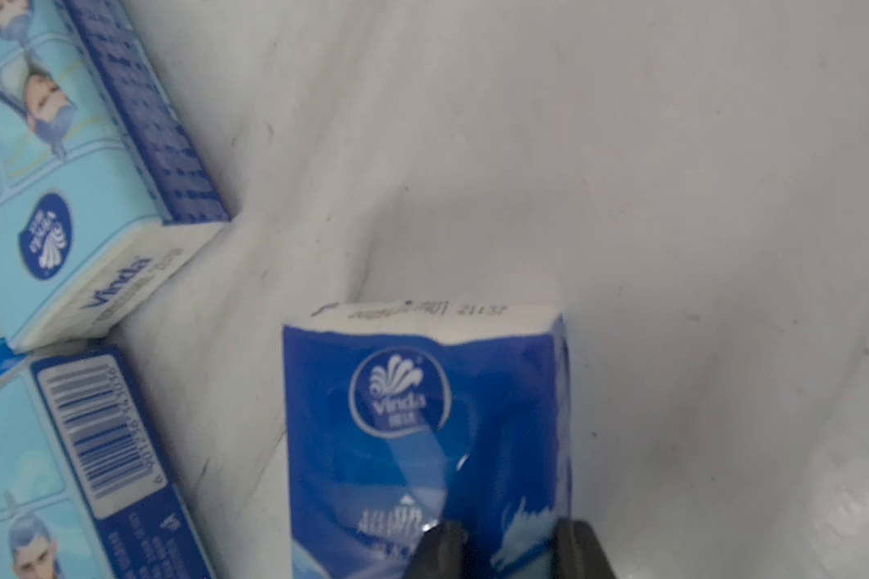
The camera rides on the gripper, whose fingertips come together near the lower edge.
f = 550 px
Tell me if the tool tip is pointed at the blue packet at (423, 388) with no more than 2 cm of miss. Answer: no
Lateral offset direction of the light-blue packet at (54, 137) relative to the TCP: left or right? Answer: left
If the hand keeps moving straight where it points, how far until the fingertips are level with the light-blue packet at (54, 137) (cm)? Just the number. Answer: 5
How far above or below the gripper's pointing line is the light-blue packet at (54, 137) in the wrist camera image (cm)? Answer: 5 up
